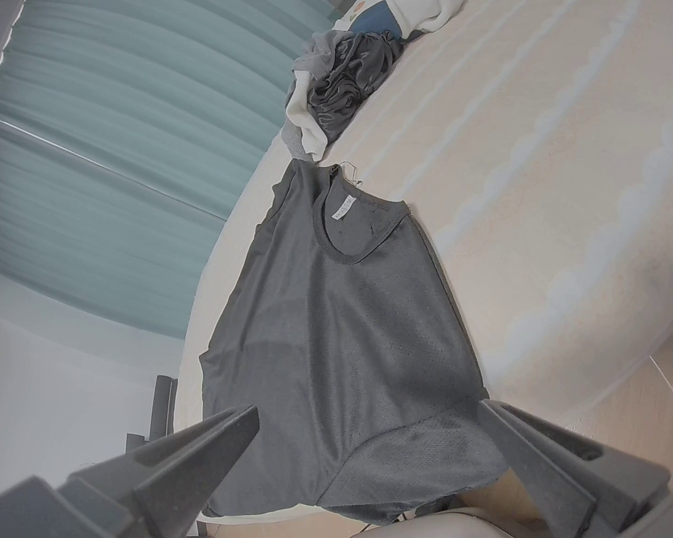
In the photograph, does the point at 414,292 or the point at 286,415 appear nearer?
the point at 414,292

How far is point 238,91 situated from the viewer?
1.205 metres

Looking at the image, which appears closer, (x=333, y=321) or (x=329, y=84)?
(x=333, y=321)

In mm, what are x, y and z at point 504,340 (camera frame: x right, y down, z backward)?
(83, 35, -99)

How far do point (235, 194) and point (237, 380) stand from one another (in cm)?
155.1

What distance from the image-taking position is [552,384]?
0.073 metres

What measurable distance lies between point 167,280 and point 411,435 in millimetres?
2340

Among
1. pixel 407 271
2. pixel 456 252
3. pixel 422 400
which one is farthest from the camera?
pixel 407 271

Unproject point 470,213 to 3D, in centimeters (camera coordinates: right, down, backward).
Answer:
(8.5, -3.7, -13.9)

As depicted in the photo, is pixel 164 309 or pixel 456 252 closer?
pixel 456 252

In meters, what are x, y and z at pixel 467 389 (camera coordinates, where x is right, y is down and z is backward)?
(0.065, 0.060, -0.101)

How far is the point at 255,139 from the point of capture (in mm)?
1425

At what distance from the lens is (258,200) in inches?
30.12

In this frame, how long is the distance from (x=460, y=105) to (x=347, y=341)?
0.776 feet

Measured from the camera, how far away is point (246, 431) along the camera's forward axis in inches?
3.31

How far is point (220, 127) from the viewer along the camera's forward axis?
1.315 m

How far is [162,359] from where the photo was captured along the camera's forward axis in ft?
7.000

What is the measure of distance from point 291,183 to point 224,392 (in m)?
0.388

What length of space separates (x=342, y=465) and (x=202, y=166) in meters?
1.765

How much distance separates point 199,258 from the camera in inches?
73.04

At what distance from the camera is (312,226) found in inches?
12.03

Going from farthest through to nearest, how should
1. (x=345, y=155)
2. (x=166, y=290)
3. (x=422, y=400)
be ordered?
(x=166, y=290)
(x=345, y=155)
(x=422, y=400)

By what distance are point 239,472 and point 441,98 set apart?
523mm
